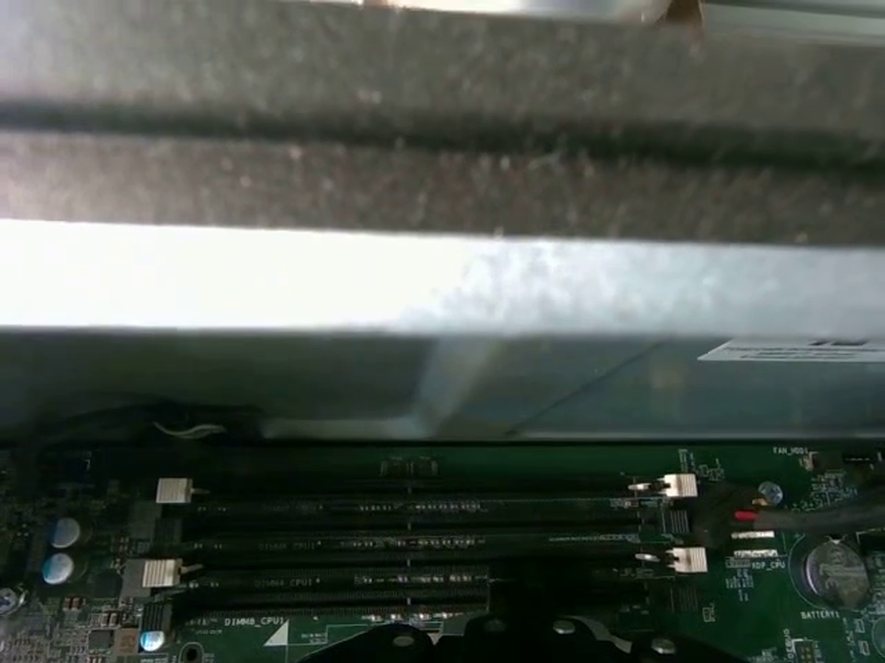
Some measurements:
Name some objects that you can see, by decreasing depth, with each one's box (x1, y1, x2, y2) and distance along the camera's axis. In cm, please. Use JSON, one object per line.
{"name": "black memory slot", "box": [194, 472, 657, 503], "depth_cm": 17.2}
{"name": "black memory slot", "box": [180, 493, 660, 518], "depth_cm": 16.7}
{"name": "black memory slot", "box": [184, 544, 667, 570], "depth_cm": 16.6}
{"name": "black memory slot", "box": [171, 526, 640, 557], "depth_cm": 16.4}
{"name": "black memory slot", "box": [490, 554, 676, 591], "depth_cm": 16.4}
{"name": "black memory slot", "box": [187, 565, 490, 593], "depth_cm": 15.8}
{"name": "black memory slot", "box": [176, 597, 488, 624], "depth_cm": 15.7}
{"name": "black memory slot", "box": [177, 587, 487, 609], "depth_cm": 15.2}
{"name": "green motherboard", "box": [0, 442, 885, 663], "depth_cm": 15.0}
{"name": "cylindrical capacitor", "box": [48, 517, 87, 550], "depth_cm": 14.8}
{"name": "cylindrical capacitor", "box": [41, 552, 86, 586], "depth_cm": 14.5}
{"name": "cylindrical capacitor", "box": [140, 631, 167, 653], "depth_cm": 14.2}
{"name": "black cable", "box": [14, 398, 261, 496], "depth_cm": 13.1}

